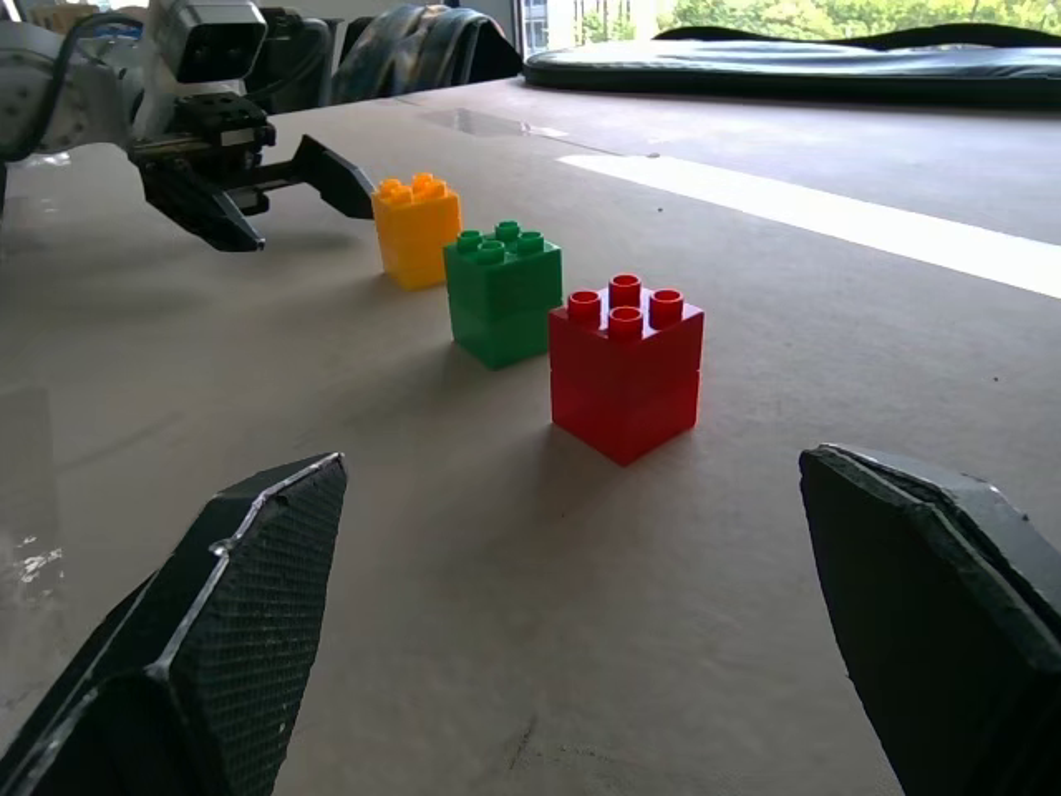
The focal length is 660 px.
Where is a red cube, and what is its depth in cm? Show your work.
Position in the image: (627, 372)
Opposite edges: (551, 369), (700, 369)
Size in the image = 700 - 551 = 149 px
Physical size ≈ 4.2 cm
Distance = focal length * physical size / size in the image = 660 * 4.2 / 149 = 18.6 cm
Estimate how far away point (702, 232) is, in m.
0.322
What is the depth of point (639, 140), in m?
0.492
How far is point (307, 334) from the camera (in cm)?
26.5
